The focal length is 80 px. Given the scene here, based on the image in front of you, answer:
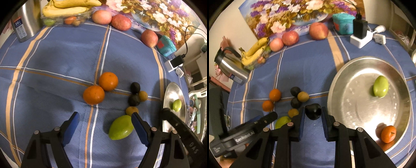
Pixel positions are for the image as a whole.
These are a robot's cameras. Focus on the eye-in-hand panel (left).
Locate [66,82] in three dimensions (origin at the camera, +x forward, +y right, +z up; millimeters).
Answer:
(143, -75, 16)

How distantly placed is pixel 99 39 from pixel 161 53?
12.12 inches

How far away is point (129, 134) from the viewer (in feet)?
0.49

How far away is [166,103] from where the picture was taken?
0.684 ft

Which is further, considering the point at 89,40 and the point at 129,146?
the point at 89,40

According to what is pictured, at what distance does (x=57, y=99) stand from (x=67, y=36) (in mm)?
177

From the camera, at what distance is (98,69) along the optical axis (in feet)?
0.55

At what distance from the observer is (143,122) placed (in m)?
0.08

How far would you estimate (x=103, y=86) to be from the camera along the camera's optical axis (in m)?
0.14

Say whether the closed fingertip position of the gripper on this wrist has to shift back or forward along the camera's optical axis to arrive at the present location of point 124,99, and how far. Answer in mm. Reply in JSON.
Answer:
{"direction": "forward", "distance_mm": 37}

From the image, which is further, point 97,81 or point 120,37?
point 120,37

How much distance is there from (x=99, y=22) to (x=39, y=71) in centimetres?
25.3

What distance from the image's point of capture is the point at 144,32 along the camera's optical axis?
222 millimetres

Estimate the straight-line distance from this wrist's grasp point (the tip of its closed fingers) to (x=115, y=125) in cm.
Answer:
3.2

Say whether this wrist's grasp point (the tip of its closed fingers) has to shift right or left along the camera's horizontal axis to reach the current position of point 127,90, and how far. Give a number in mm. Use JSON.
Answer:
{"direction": "right", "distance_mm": 52}

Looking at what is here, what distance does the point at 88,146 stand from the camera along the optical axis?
0.12 meters

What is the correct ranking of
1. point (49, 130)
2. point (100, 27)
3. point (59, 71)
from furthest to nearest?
1. point (100, 27)
2. point (59, 71)
3. point (49, 130)

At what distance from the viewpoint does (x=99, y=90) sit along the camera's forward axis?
0.13 meters

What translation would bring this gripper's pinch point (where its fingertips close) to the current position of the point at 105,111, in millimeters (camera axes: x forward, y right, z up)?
(20, 2, -5)

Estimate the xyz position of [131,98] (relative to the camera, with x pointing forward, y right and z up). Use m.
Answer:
(0.162, 0.056, -0.017)

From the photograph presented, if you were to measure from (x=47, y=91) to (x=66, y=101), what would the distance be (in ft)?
0.15

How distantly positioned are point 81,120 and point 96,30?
0.26 m

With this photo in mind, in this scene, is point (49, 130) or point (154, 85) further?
point (154, 85)

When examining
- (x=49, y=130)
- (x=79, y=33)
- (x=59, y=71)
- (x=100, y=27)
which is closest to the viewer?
(x=49, y=130)

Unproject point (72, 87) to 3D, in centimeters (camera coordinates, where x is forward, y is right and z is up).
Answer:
(14.3, -6.2, 0.6)

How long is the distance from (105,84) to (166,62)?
0.33 m

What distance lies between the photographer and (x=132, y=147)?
5.65 inches
